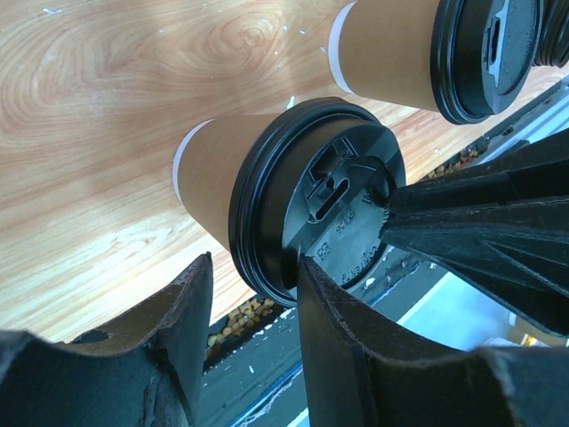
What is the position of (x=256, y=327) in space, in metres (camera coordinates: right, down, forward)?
(-0.022, 0.089, 0.299)

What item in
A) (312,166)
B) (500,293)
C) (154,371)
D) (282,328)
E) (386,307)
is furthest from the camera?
(386,307)

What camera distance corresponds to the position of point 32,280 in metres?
0.177

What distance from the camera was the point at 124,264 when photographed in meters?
0.207

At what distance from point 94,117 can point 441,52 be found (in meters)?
0.171

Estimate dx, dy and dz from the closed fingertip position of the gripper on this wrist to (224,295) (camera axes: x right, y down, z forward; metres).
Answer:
(-0.029, 0.038, 0.112)

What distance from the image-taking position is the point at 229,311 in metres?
0.268

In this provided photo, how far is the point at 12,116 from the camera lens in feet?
0.509

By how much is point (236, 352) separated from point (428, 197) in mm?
191

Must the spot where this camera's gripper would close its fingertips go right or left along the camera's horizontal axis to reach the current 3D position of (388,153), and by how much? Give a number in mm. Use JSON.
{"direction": "right", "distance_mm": 56}

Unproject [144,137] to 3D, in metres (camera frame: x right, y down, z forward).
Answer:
(-0.073, -0.040, 0.196)

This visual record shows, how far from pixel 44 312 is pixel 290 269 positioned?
0.132 metres

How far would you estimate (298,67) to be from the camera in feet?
0.821

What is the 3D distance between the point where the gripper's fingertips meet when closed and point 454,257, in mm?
79

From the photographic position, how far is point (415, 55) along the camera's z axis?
0.205m

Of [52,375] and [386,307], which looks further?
[386,307]

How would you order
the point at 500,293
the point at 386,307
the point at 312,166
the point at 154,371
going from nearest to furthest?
the point at 154,371 < the point at 312,166 < the point at 500,293 < the point at 386,307

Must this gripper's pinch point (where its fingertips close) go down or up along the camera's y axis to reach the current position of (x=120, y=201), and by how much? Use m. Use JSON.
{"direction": "up", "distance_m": 0.025}

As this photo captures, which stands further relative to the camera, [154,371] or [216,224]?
[216,224]

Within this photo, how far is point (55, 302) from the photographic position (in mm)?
187

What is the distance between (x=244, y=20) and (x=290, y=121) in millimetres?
107

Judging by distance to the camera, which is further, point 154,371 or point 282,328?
point 282,328

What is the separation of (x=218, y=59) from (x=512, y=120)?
0.435 metres

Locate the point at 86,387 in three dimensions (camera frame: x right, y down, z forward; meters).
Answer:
(-0.023, 0.020, 0.042)

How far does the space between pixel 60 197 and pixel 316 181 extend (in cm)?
12.3

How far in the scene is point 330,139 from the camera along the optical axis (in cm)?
14.1

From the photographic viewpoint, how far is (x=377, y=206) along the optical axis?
170mm
